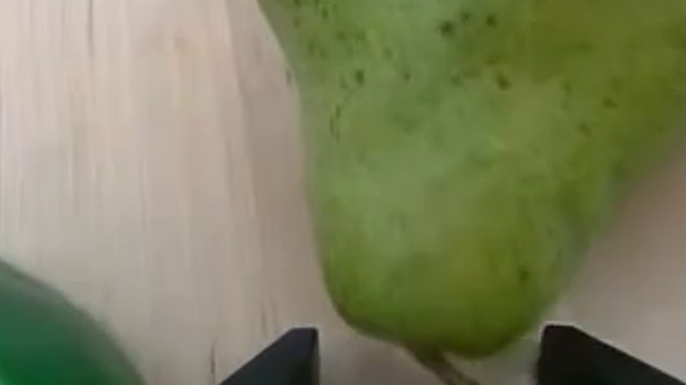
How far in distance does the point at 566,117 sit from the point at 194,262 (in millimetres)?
63

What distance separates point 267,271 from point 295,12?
42 mm

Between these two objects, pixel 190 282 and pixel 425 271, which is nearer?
pixel 425 271

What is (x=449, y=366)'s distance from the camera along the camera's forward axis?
10.1 centimetres

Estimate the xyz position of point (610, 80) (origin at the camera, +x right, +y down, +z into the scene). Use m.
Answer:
(0.030, -0.012, 0.078)

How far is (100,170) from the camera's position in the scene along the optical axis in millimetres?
123

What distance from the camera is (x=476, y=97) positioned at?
80 millimetres

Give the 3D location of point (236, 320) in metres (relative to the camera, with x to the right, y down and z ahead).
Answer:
(-0.016, 0.020, 0.109)

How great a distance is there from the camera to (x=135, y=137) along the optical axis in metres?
0.13

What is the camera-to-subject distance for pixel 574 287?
10.6cm

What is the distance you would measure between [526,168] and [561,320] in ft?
0.11

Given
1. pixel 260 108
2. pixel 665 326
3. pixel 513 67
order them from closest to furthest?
1. pixel 513 67
2. pixel 665 326
3. pixel 260 108

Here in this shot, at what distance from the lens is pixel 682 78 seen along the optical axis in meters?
0.08

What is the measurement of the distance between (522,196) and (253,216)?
5.1 cm

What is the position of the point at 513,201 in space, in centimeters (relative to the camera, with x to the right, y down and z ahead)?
(1.9, 0.1, 8.0)

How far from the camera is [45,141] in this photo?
0.13 m

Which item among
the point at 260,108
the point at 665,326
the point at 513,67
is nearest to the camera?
the point at 513,67

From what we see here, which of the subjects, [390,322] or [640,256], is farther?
[640,256]

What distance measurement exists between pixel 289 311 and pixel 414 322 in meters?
0.03

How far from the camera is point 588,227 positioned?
84 millimetres

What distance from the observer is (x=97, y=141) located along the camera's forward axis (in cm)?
12.6
